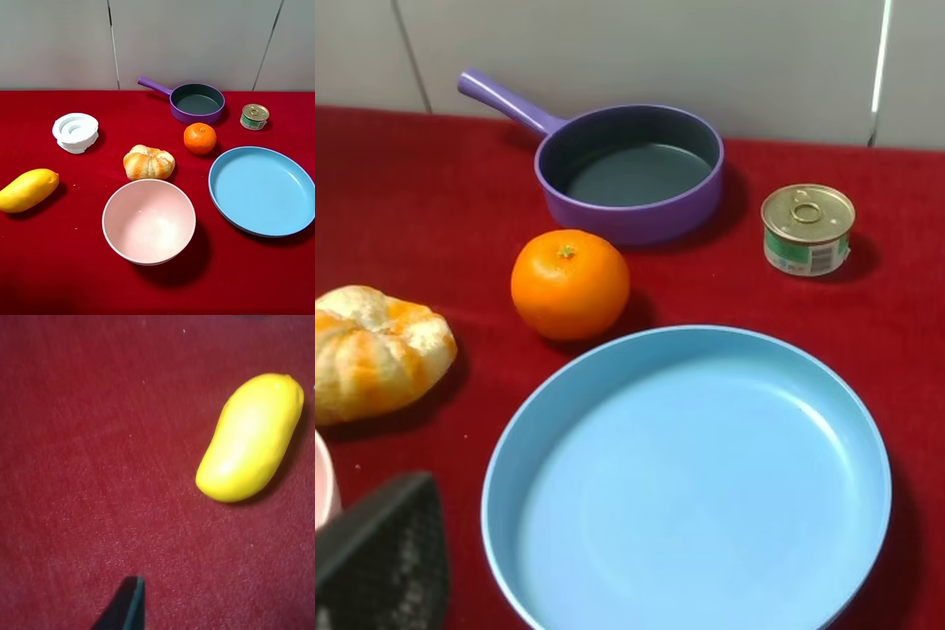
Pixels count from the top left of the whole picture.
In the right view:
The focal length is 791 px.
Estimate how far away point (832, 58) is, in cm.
60.0
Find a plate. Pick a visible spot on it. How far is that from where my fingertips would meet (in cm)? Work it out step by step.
Where the fingertips would meet: pixel (755, 525), depth ≈ 12.0 cm
Plate: pixel (703, 489), depth ≈ 40.8 cm
Ahead = object depth − fingertip depth = 40.8 − 12.0 = 28.8 cm
Right of the fingertips ≈ -1.6 cm
Down from the fingertips ≈ 5.6 cm
Straight-line distance = √(ahead² + right² + down²) = √(28.8² + (-1.6)² + 5.6²) = 29.4 cm
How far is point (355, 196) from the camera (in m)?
0.622
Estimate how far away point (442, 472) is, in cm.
43.1
